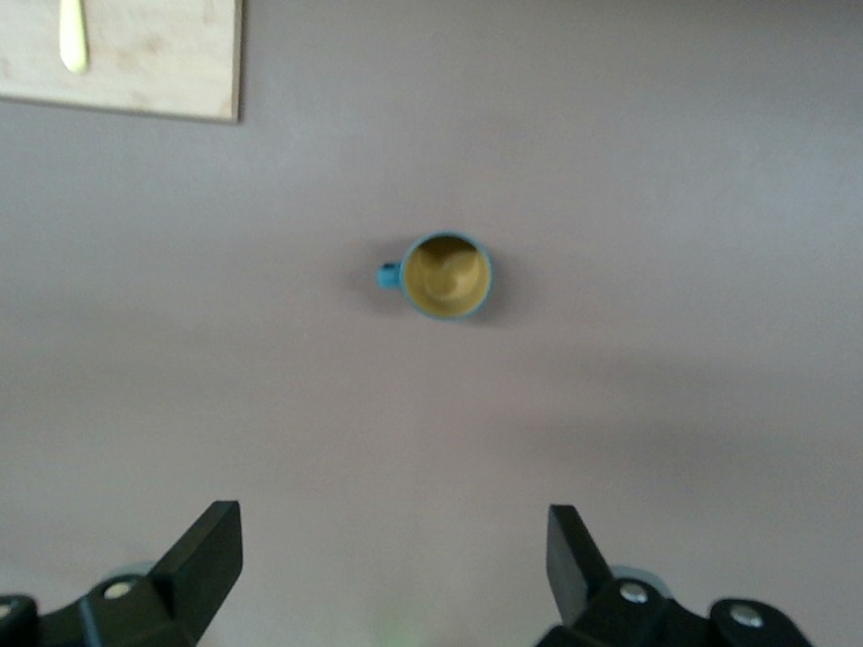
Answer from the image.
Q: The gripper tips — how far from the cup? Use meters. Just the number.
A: 0.424
